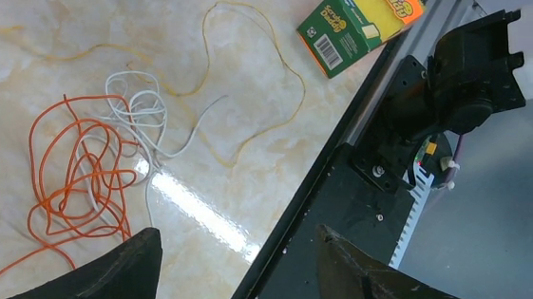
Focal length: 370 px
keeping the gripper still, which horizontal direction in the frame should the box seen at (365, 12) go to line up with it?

left

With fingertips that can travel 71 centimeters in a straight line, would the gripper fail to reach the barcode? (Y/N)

N

